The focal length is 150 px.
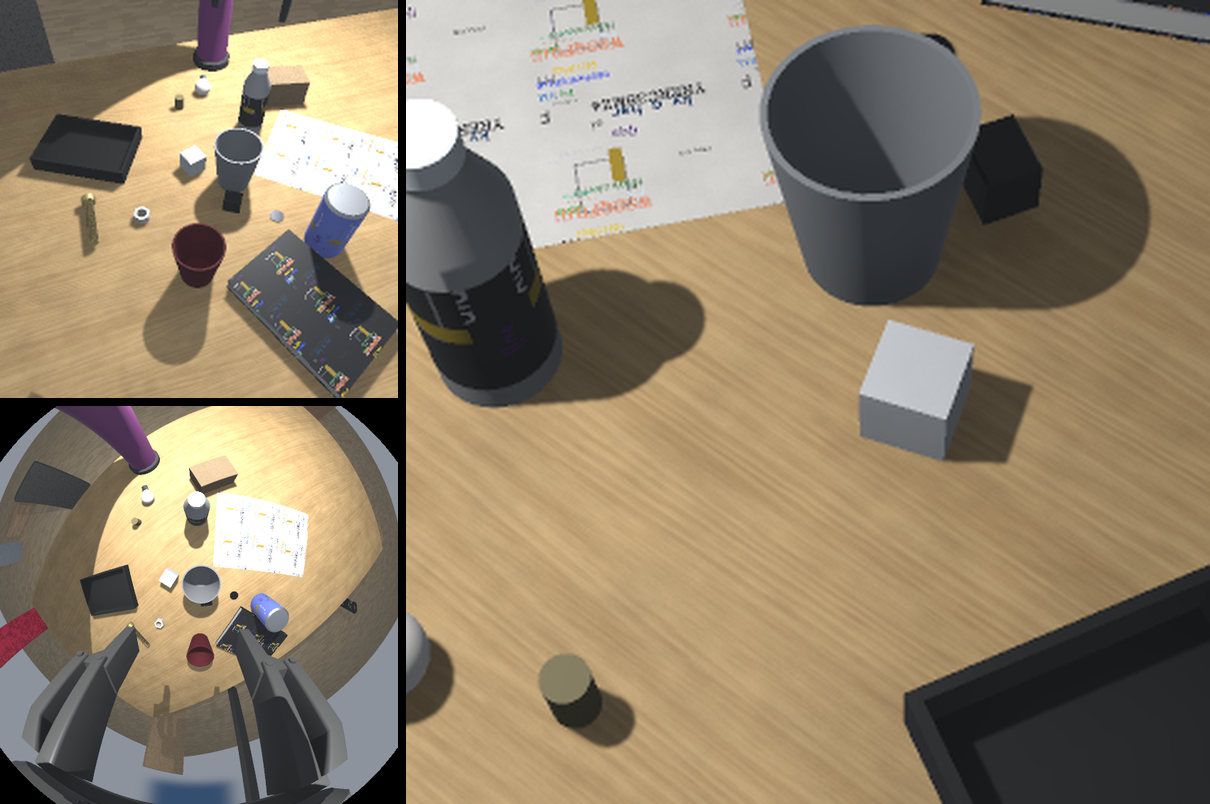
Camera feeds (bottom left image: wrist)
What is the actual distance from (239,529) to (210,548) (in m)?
0.097

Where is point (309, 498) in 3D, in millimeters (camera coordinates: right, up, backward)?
(356, 343, -313)

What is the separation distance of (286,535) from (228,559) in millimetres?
196

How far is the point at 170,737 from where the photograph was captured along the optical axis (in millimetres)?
1356

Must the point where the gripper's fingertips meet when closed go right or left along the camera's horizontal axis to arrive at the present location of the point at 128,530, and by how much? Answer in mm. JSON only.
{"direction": "left", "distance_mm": 186}

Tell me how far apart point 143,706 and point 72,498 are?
195.2 cm

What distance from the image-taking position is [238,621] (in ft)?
1.429

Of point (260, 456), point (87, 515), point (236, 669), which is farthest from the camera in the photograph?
point (236, 669)

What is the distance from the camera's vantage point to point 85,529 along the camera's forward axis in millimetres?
347

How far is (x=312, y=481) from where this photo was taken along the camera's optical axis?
0.936 ft

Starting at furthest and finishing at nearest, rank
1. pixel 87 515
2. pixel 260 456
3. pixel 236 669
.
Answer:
pixel 236 669
pixel 87 515
pixel 260 456

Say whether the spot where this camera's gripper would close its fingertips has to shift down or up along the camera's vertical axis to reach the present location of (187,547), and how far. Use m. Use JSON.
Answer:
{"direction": "up", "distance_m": 0.179}

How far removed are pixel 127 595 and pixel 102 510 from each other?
0.282 m

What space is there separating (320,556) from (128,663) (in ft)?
1.903

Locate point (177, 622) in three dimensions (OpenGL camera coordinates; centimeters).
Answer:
(-6.6, -5.5, -45.9)

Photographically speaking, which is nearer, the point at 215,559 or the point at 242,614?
the point at 215,559

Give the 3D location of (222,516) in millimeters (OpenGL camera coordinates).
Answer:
(63, 233, -351)

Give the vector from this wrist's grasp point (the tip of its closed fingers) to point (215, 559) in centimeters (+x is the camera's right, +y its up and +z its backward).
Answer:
(5.2, 15.1, -28.1)

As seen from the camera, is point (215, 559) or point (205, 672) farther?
point (205, 672)

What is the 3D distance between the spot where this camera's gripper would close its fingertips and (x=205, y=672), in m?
0.481

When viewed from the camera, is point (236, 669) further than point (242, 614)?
Yes

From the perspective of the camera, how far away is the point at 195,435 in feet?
0.817

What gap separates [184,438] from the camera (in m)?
0.253

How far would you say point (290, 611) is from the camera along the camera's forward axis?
0.450m

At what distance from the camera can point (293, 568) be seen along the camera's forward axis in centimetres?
39.9

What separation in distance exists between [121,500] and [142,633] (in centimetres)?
41.8

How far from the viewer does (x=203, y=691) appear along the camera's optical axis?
0.577 m
